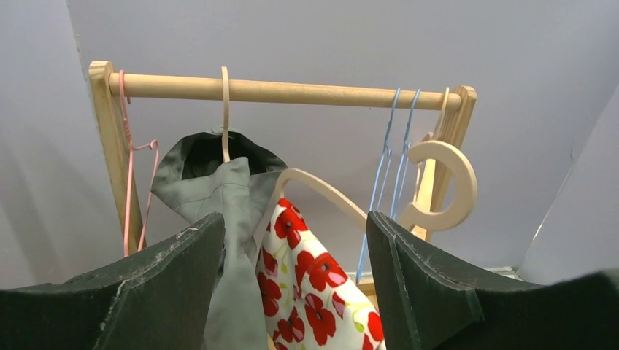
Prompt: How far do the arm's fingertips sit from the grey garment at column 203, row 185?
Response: roughly 30.3cm

